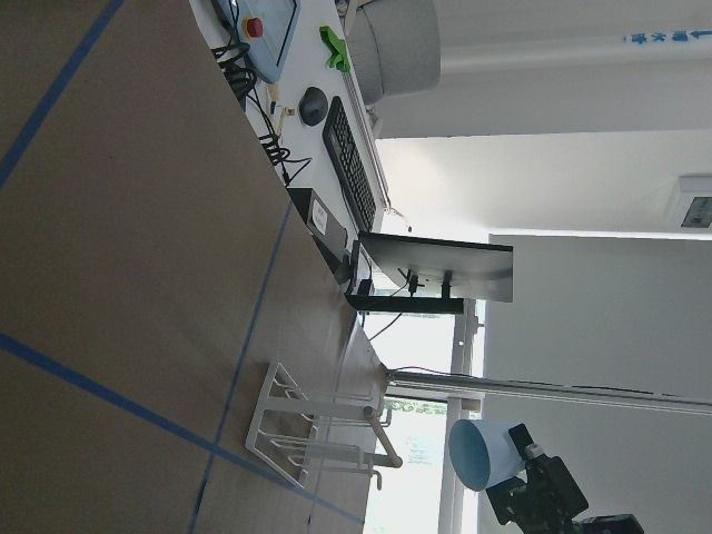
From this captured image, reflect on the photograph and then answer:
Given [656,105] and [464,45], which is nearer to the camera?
[656,105]

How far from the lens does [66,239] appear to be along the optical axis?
0.448m

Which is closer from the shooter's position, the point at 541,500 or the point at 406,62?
the point at 541,500

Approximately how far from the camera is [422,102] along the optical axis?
242.7 cm

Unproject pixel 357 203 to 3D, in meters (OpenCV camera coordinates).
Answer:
(0.004, -0.207, 1.599)

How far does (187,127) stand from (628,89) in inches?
88.89

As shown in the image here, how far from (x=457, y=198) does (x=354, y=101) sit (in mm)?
1313

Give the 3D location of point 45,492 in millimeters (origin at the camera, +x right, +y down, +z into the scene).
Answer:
(-271, 193, 447)

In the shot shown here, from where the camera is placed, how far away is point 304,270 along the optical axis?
3.150 feet

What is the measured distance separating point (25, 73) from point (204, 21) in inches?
18.21

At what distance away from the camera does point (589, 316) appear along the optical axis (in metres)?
2.621

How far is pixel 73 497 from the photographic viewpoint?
477mm

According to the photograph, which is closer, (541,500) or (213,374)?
(541,500)

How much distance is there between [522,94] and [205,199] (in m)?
2.076

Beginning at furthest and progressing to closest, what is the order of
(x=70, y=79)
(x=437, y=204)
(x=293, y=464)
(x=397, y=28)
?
(x=437, y=204)
(x=397, y=28)
(x=293, y=464)
(x=70, y=79)

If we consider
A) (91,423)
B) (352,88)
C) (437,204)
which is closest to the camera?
(91,423)

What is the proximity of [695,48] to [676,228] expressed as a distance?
0.800 meters

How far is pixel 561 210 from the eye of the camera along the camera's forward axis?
2.612 metres

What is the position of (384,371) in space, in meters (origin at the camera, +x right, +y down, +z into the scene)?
(0.080, 0.291, 1.487)

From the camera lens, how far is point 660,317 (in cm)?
255.4

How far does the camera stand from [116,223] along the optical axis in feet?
1.649

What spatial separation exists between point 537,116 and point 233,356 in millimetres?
2002

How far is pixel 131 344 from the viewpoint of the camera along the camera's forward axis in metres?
0.538
